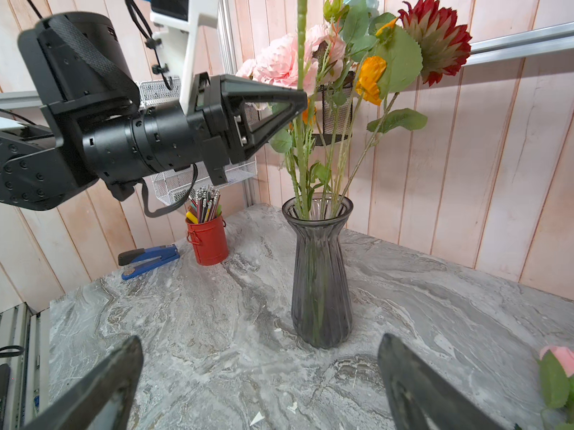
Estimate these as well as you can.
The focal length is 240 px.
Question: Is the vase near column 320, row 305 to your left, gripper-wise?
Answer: no

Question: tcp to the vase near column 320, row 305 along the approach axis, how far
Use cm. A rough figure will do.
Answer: 20

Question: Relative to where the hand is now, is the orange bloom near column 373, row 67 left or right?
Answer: right

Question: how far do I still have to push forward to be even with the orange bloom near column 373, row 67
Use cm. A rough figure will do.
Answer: 32

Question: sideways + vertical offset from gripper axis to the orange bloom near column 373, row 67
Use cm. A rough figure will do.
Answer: 15 to the right, 11 up

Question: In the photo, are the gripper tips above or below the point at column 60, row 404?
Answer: above

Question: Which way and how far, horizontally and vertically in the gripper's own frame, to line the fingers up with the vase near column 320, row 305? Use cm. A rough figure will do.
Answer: 8 to the right, 19 down

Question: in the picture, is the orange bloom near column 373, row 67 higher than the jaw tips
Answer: yes

